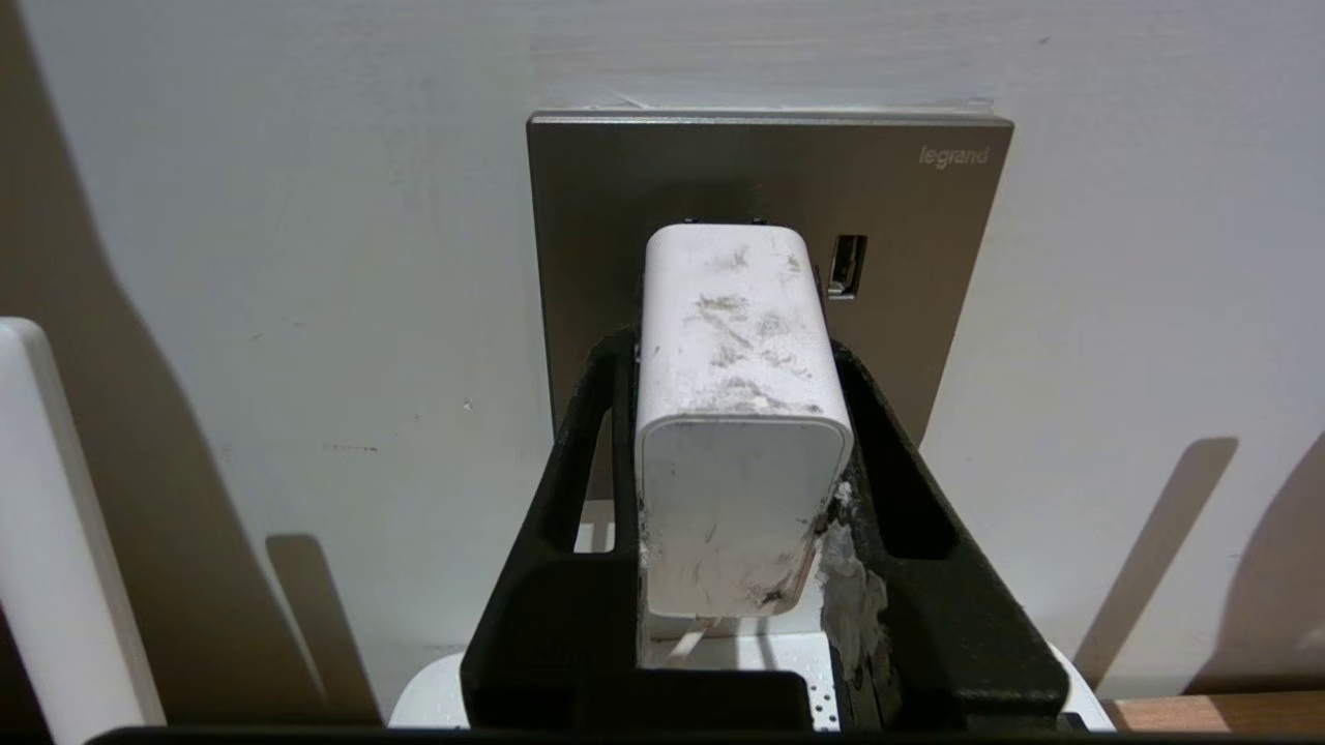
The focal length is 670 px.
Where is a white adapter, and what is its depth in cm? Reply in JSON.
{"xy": [736, 413], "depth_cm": 9.0}
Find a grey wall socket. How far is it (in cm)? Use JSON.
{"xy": [931, 238], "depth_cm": 13.0}
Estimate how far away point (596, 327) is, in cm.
13.7
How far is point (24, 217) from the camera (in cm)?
12.7
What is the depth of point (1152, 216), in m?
0.14
